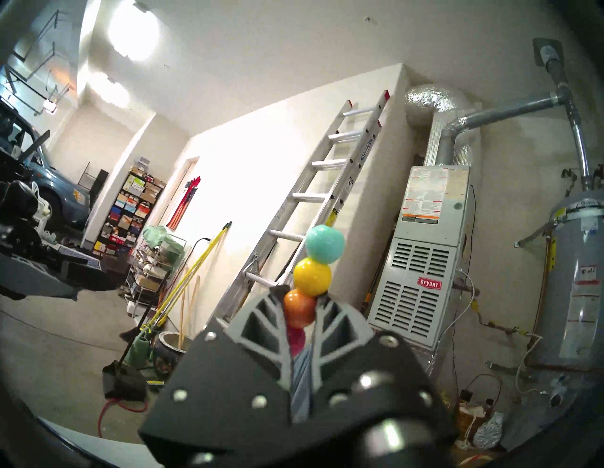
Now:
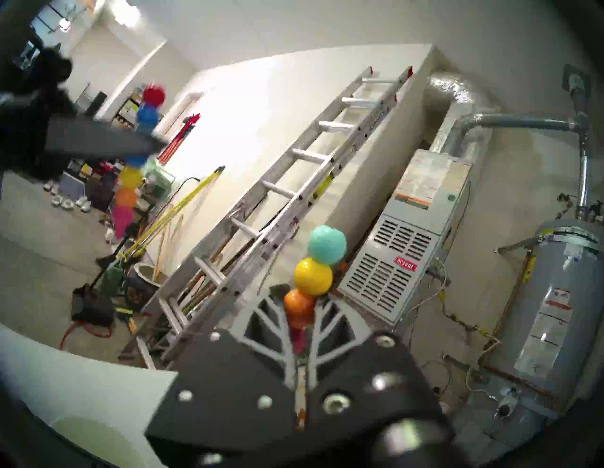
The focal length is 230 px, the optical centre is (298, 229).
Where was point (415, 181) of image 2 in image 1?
[418, 198]
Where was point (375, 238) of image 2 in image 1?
[392, 263]
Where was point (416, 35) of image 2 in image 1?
[384, 58]
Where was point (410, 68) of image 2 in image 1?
[386, 92]
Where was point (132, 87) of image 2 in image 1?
[132, 162]
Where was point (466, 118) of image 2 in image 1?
[452, 125]
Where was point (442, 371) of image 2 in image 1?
[492, 381]
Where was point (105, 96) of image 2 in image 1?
[107, 174]
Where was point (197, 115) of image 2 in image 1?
[198, 178]
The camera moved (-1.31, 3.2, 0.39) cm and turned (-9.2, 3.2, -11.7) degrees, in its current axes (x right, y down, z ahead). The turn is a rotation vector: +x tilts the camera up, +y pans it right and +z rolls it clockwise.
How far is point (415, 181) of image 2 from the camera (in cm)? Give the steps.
Same point in image 1: (418, 198)
Lens distortion: small
Corrected for the turn = (418, 198) rotated by (9.2, -3.2, 11.7) degrees = (413, 185)
Disparity in y = 185 - 181 = 4 px, too small to triangulate
Depth ≈ 130.8 cm
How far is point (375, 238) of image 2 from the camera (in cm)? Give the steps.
Same point in image 1: (392, 263)
Lens distortion: small
Corrected for the turn = (392, 263) rotated by (9.2, -3.2, 11.7) degrees = (371, 242)
Disparity in x = 371 - 375 = -4 px, too small to triangulate
Depth ≈ 128.8 cm
